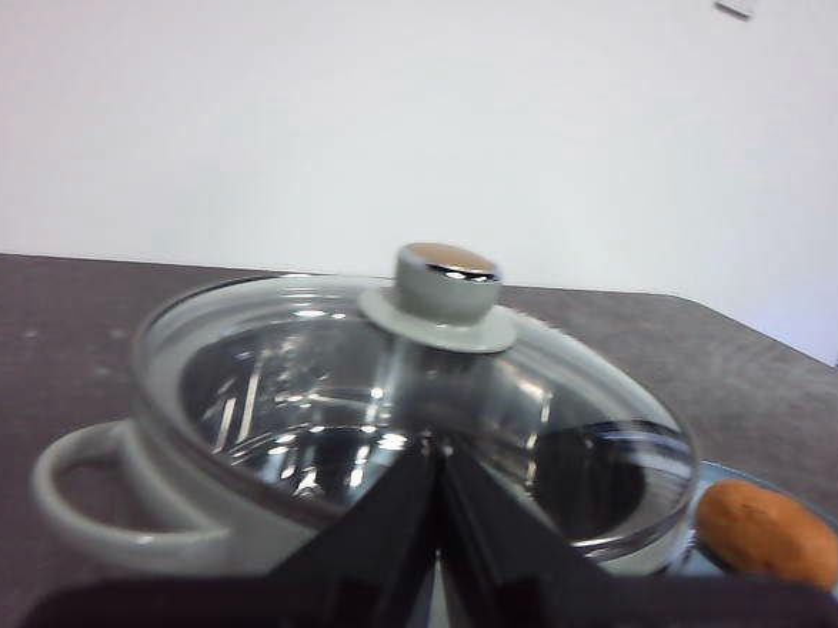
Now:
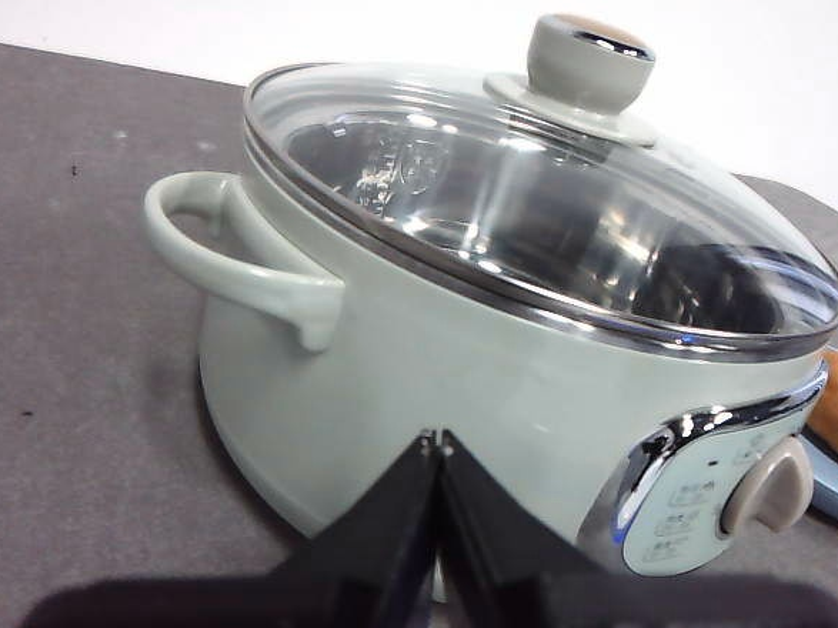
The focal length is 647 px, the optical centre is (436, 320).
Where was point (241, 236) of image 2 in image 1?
[131, 488]
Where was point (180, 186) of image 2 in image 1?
[71, 447]
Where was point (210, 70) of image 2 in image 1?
[124, 251]
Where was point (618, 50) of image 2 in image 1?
[468, 278]
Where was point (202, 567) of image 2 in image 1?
out of view
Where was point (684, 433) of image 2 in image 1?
out of view
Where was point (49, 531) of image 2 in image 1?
out of view
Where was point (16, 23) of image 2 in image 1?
out of view
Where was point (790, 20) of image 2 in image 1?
[657, 159]
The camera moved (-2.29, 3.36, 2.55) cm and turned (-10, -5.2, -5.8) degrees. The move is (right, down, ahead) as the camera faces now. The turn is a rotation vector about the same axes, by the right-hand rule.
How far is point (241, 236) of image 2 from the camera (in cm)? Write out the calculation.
In image 1: (131, 488)
Lens distortion: small
Without the rotation = (131, 488) rotated by (10, 5.2, 5.8) degrees = (198, 341)
Disparity in y = 341 - 236 = 105 px
Pixels from centre = 341 - 320 = 21 px
Depth = (focal length × move down - pixels from centre × move ahead) / disparity = (647 × 3.36 - 21 × 2.55) / 105 = (2173.92 - 53.55) / 105 = 2120.37 / 105 = 20.2 cm
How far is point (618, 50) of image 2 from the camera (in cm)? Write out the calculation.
In image 1: (468, 278)
Lens distortion: small
Without the rotation = (468, 278) rotated by (10, 5.2, 5.8) degrees = (539, 168)
Disparity in y = 168 - 50 = 118 px
Pixels from centre = 168 - 320 = -152 px
Depth = (focal length × move down - pixels from centre × move ahead) / disparity = (647 × 3.36 - (-152) × 2.55) / 118 = (2173.92 - (-387.6)) / 118 = 2561.52 / 118 = 21.7 cm
